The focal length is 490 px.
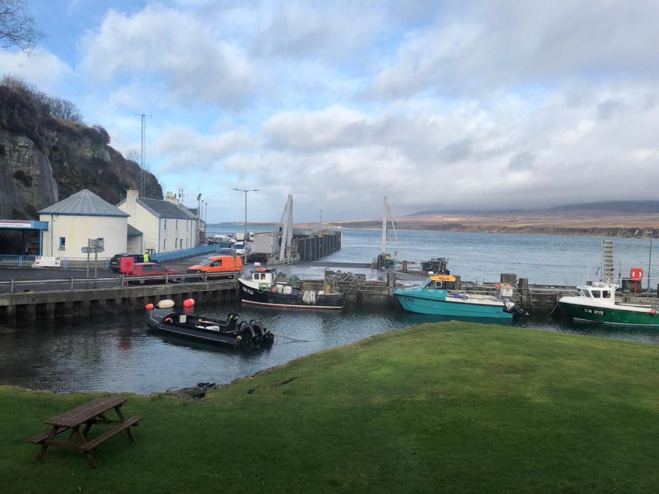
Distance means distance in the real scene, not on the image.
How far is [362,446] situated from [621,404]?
231 inches

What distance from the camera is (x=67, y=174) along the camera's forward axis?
65.9 metres

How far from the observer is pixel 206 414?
10641 millimetres

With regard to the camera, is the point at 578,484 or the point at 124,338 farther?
the point at 124,338

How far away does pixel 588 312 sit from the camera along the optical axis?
35.3 m

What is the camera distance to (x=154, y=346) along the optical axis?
24.5 m

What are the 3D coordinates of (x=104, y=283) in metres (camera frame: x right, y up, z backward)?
(-15.17, -2.48, -33.31)

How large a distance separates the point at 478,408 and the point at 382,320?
80.0 feet

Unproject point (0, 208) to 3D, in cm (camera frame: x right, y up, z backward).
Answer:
(-3123, 369, -4691)

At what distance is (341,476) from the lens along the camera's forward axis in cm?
757

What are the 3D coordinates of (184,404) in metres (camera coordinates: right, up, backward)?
(-3.43, -3.72, -11.67)

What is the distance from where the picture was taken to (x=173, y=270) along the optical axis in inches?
1501

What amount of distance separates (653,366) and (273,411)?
35.3 feet

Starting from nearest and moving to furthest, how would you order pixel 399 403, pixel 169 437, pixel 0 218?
pixel 169 437 < pixel 399 403 < pixel 0 218

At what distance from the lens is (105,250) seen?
4238 centimetres

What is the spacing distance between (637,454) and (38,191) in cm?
5760

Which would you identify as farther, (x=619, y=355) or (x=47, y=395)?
(x=619, y=355)

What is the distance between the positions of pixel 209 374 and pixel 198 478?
43.3ft

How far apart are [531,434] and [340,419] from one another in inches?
144

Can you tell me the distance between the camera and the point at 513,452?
327 inches

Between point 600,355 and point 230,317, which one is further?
point 230,317

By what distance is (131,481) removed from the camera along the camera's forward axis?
7.26 metres

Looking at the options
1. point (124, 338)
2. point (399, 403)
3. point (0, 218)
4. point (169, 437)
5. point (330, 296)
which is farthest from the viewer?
point (0, 218)
